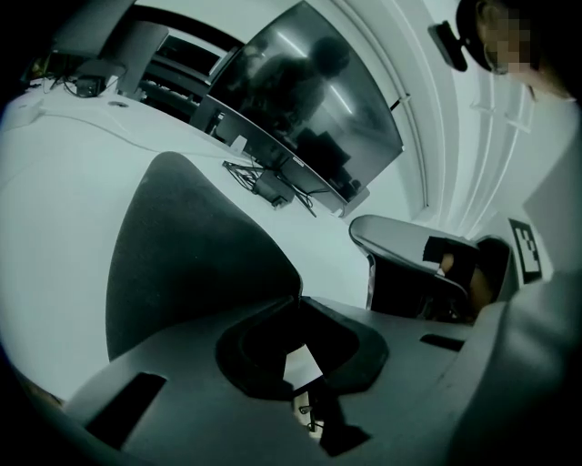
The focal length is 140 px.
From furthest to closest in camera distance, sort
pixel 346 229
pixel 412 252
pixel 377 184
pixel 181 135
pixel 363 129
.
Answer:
pixel 377 184, pixel 346 229, pixel 363 129, pixel 181 135, pixel 412 252

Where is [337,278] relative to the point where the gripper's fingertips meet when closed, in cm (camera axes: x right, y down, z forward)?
(8.8, 4.7, 17.1)

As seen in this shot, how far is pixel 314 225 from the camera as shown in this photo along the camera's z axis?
1.351ft

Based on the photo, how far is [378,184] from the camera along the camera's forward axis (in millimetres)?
1072

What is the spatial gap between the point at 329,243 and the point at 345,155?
29.3 cm

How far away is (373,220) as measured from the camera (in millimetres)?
101

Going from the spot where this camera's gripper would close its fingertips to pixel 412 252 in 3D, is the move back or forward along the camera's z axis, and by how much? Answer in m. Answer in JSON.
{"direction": "back", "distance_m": 0.037}

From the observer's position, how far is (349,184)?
0.49 metres

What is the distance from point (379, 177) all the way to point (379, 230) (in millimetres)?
1238

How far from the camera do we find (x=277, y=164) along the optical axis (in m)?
0.47

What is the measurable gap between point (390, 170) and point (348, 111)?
1.00m

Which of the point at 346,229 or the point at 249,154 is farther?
the point at 346,229

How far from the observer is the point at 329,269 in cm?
28.2

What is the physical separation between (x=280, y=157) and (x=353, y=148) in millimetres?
250

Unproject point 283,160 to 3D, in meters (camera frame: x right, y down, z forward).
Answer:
(-0.036, -0.250, 0.450)

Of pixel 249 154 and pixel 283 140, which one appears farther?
pixel 249 154

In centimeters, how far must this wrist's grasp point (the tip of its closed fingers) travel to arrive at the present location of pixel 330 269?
19.0

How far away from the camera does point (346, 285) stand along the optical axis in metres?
0.28

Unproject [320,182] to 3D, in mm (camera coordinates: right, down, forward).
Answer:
(94, -172, 459)

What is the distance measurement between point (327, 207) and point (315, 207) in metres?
0.18

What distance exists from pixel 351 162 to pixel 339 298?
42.8cm

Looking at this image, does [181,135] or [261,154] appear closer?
[181,135]

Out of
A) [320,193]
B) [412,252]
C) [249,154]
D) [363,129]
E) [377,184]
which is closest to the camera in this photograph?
[412,252]

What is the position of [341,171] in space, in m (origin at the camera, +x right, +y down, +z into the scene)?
(0.168, -0.211, 0.445)

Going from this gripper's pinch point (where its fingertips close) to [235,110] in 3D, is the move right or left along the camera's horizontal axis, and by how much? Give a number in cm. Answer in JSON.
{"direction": "left", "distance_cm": 14.3}

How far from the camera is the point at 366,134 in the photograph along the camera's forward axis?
35.8cm

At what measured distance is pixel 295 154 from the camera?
0.37 metres
